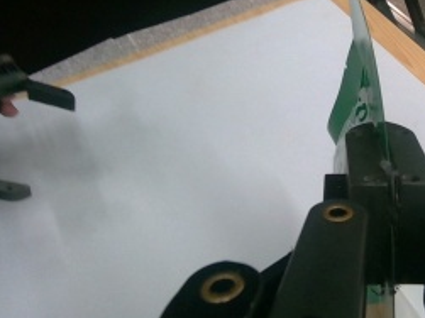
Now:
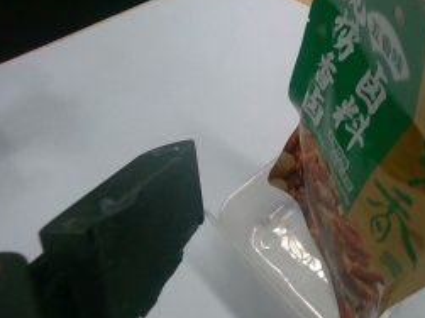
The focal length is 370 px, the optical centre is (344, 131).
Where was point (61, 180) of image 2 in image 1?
[137, 218]
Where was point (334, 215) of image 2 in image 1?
out of view
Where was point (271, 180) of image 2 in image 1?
hidden
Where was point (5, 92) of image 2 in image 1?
[98, 106]
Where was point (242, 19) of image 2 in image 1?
[325, 60]
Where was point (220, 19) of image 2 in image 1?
[303, 57]
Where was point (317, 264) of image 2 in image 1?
out of view
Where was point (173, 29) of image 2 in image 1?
[255, 61]
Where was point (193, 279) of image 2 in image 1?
out of view
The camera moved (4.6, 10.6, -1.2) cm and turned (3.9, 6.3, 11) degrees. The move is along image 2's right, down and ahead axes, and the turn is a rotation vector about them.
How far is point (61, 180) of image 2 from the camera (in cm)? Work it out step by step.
In image 1: (137, 218)
Lens distortion: small
Without the rotation = (137, 218) rotated by (-3.9, -6.3, -11) degrees = (100, 298)
Parallax in y = 298 - 180 = 118 px
Pixels from centre = 298 - 131 = 167 px
Depth = (focal length × move down - pixels from centre × move ahead) / parallax = (370 × 10.6 - 167 × (-1.2)) / 118 = (3922 - (-200.4)) / 118 = 4122.4 / 118 = 34.9 cm
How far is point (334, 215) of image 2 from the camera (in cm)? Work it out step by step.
In image 1: out of view, so can't triangulate
Estimated depth ≈ 22.9 cm
